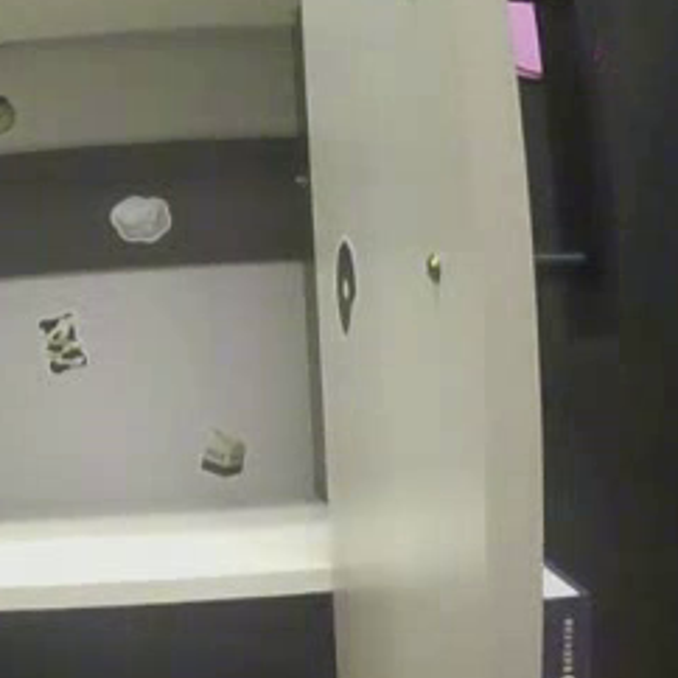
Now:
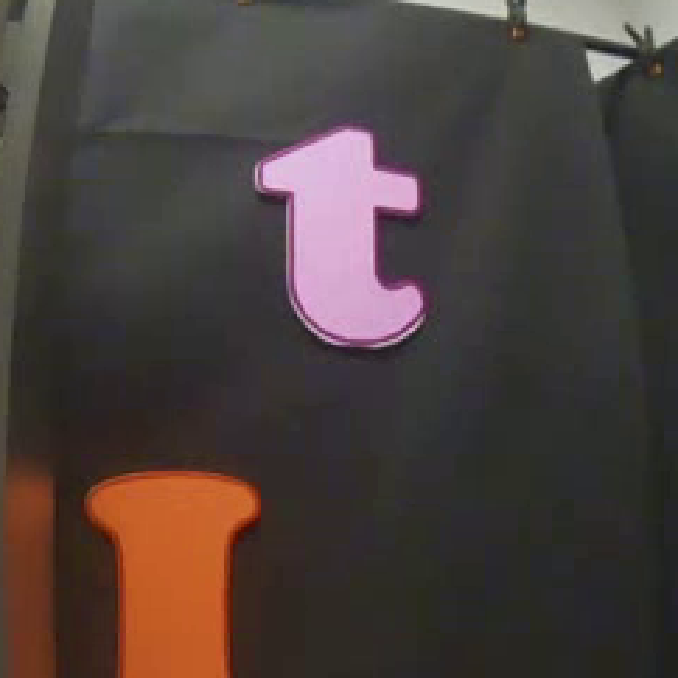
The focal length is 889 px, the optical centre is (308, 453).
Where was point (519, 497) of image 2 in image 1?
out of view
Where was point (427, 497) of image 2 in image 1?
[617, 217]
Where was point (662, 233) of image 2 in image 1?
out of view
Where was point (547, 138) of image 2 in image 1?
out of view
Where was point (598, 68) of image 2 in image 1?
out of view
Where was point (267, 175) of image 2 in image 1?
out of view
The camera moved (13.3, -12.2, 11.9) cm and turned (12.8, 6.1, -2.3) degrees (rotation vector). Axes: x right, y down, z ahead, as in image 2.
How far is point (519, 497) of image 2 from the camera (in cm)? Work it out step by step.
Match in image 1: out of view, so can't triangulate
Depth ≈ 90.0 cm
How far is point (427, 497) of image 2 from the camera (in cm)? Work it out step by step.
Match in image 1: (617, 217)
Lens distortion: too large to triangulate
Depth ≈ 88.1 cm
